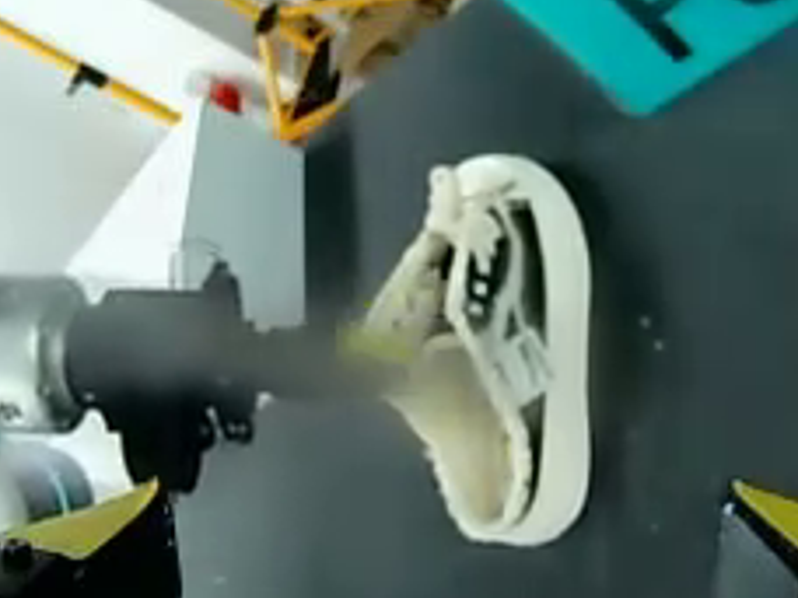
Q: Width of the shoe @ column 484, row 305 greater than 9.7 cm?
A: yes
